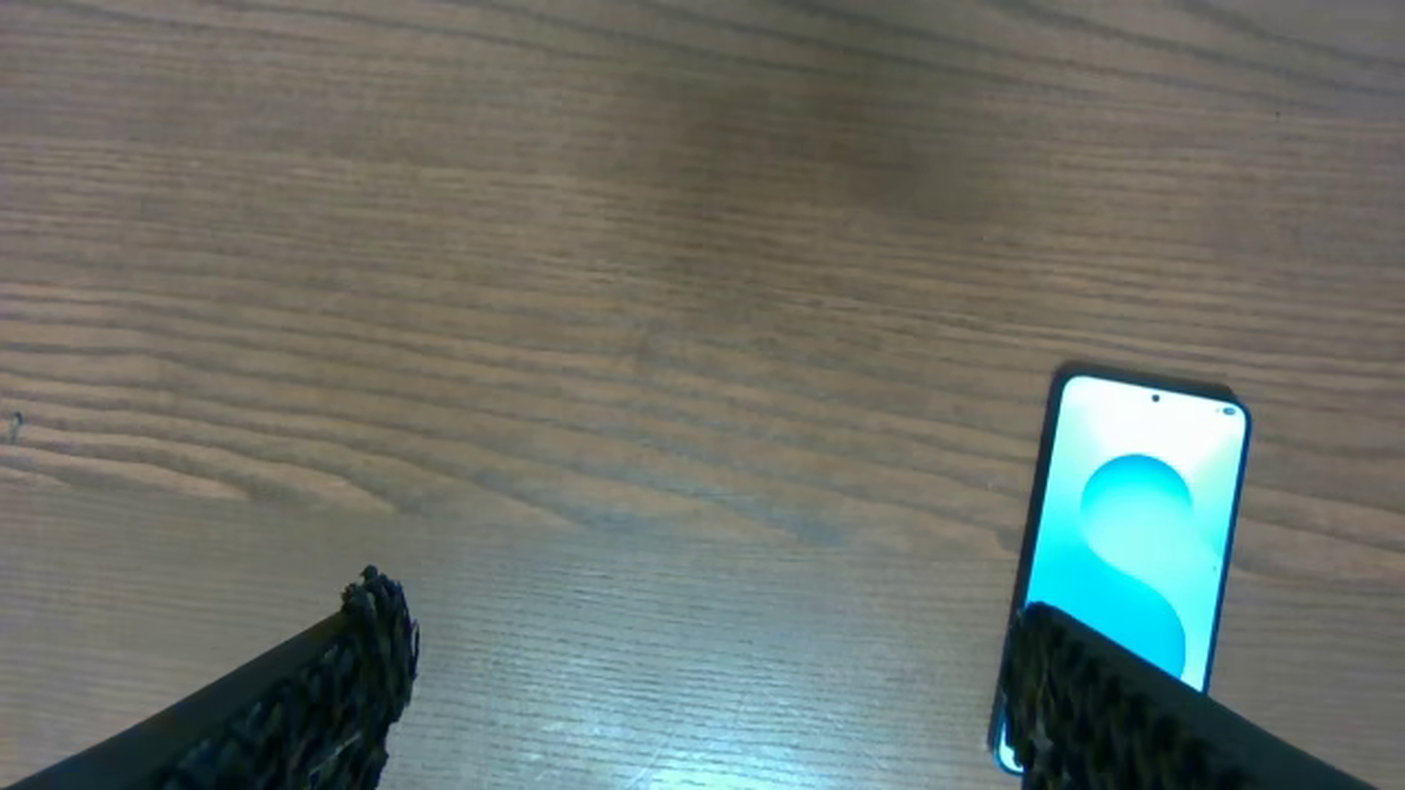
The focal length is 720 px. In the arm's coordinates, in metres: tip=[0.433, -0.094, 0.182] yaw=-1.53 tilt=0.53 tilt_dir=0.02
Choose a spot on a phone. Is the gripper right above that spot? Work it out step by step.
Phone: pixel (1144, 448)
Where the gripper would land: (699, 514)
Gap right in the picture ~ 0.172 m
Gap up in the picture ~ 0.028 m
Picture right, in the arm's axes = (cos(yaw), sin(yaw)) = (cos(-1.53), sin(-1.53)) = (0.041, -0.999)
Picture up, in the arm's axes = (-sin(yaw), cos(yaw)) = (0.999, 0.041)
Move = gap right * picture right + gap up * picture up = 0.172 * (0.041, -0.999) + 0.028 * (0.999, 0.041) = (0.035, -0.171) m
Target = tip + move = (0.433, -0.094) + (0.035, -0.171) = (0.468, -0.265) m
Length of the move = sqrt(0.035**2 + (-0.171)**2) = 0.175 m
Lined up (within 0.02 m)? 0.175 >= 0.02, so no
